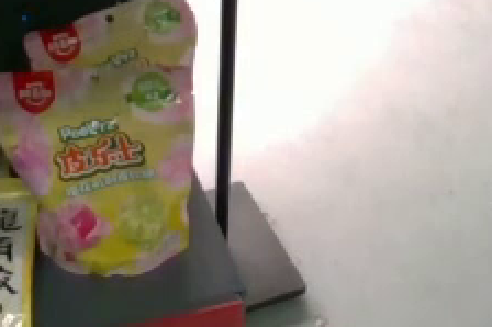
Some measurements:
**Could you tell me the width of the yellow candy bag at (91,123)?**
Around 15.4 cm

